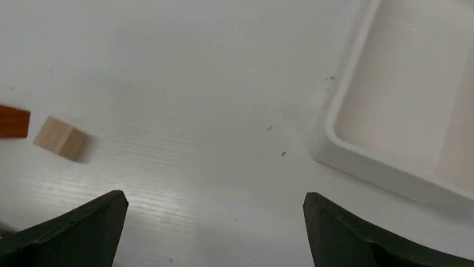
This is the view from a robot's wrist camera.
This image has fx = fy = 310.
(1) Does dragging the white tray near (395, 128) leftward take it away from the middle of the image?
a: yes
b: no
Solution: b: no
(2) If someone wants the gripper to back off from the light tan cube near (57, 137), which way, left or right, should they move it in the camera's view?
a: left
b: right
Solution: b: right
